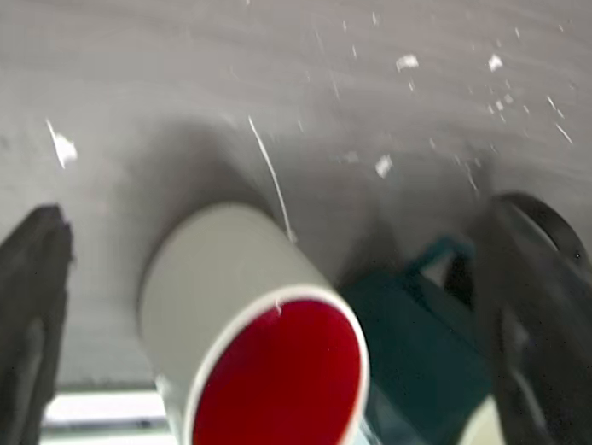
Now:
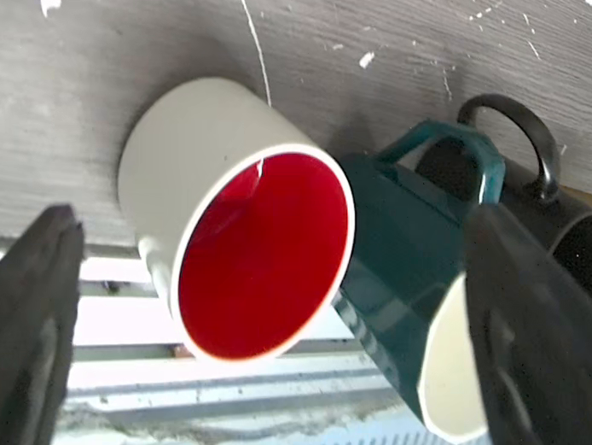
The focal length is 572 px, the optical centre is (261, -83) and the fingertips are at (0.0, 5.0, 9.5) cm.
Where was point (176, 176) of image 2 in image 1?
[193, 308]
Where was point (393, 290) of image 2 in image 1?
[415, 428]
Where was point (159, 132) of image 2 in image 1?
[175, 265]
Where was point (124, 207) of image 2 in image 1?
[146, 344]
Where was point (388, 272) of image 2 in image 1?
[409, 408]
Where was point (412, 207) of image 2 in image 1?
[433, 330]
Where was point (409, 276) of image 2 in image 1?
[428, 412]
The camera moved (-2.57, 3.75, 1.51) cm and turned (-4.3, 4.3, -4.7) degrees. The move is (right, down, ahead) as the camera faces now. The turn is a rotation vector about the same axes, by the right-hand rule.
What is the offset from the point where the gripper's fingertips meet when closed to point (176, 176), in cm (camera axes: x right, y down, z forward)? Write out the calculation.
In image 1: (193, 308)
Lens distortion: small, but non-square pixels can throw off triangulation
Depth by eye ≈ 23.1 cm
Right of the camera ≈ -3.5 cm
Down from the camera ≈ 9.8 cm
From the fingertips = (right, down, depth) - fingertips = (-3.5, 9.8, 23.1) - (0.0, 5.0, 9.5) = (-3.5, 4.8, 13.6) cm
Between the fingers? no
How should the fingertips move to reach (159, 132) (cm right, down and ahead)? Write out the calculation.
In image 1: (175, 265)
Lens distortion: small, but non-square pixels can throw off triangulation
Depth by eye ≈ 25.5 cm
Right of the camera ≈ -4.6 cm
Down from the camera ≈ 9.0 cm
From the fingertips = (right, down, depth) - fingertips = (-4.6, 9.0, 25.5) - (0.0, 5.0, 9.5) = (-4.6, 4.0, 16.0) cm
Between the fingers? no
